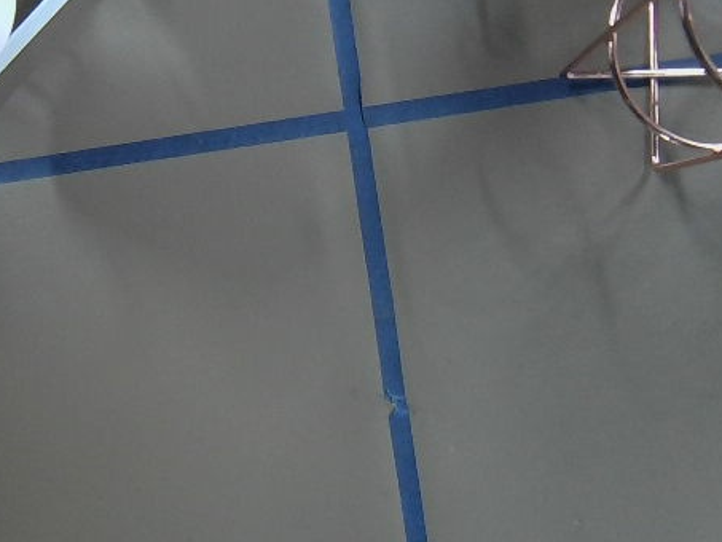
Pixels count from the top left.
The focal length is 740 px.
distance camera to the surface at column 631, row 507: 13.9 inches
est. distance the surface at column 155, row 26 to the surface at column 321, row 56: 3.1 inches
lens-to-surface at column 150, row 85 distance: 13.4 inches
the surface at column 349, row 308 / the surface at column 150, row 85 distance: 5.5 inches
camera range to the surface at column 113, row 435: 13.4 inches
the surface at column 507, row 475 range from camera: 13.8 inches
